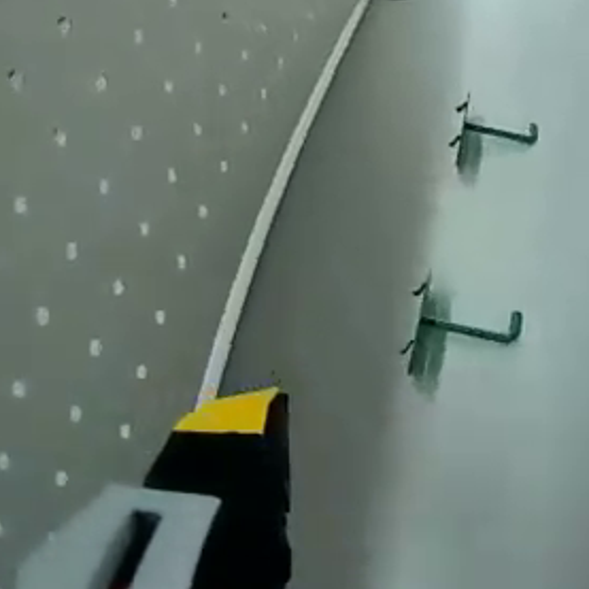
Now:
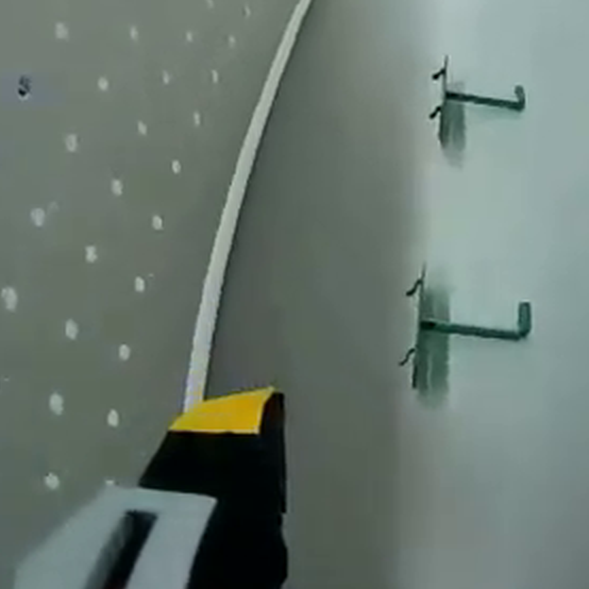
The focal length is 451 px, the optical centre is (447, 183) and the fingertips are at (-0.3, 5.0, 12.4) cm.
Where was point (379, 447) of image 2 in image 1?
[374, 427]
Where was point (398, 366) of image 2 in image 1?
[398, 354]
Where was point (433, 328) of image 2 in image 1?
[433, 325]
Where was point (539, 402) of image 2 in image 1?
[524, 400]
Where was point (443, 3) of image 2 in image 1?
[476, 40]
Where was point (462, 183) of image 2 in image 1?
[474, 204]
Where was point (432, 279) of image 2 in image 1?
[437, 284]
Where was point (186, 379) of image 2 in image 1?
[200, 384]
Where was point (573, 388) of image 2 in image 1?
[565, 392]
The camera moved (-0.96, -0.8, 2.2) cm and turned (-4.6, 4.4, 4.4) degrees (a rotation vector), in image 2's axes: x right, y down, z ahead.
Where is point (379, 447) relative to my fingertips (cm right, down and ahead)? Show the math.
Match in image 1: (374, 427)
Lens distortion: too large to triangulate
Depth ≈ 14.1 cm
Right of the camera ≈ -2.4 cm
Down from the camera ≈ 9.5 cm
From the fingertips = (right, down, depth) − fingertips = (-2.4, 9.5, 14.1) − (-0.3, 5.0, 12.4) = (-2.1, 4.5, 1.7) cm
If I closed now, would that point be between the fingertips? no
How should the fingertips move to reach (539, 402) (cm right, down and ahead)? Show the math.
Match in image 1: (524, 400)
Lens distortion: significant, but it mostly cancels in the depth
With the camera's turn undone = (524, 400) rotated by (4.6, -4.4, -4.4) degrees = (501, 350)
Parallax in y = 350 − 402 = -52 px
Pixels from centre = 350 − 183 = 167 px
Depth = (focal length × move down − pixels from centre × move ahead) / parallax = (451 × (-0.8) − 167 × 2.2) / (-52) = (-360.8 − 367.4) / (-52) = -728.2 / (-52) = 14.0 cm
Right of the camera ≈ 3.2 cm
Down from the camera ≈ 7.6 cm
From the fingertips = (right, down, depth) − fingertips = (3.2, 7.6, 14.0) − (-0.3, 5.0, 12.4) = (3.5, 2.6, 1.6) cm
If I closed now, would that point be between the fingertips? no
